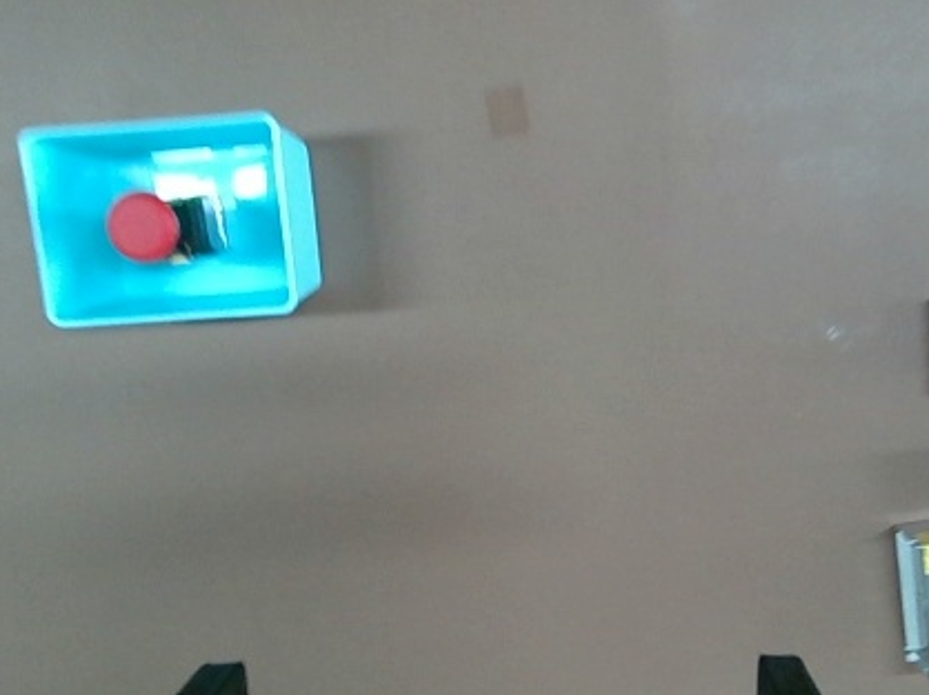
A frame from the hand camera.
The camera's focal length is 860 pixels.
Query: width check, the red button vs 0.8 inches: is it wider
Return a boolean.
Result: true
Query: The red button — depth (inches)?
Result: roughly 18 inches
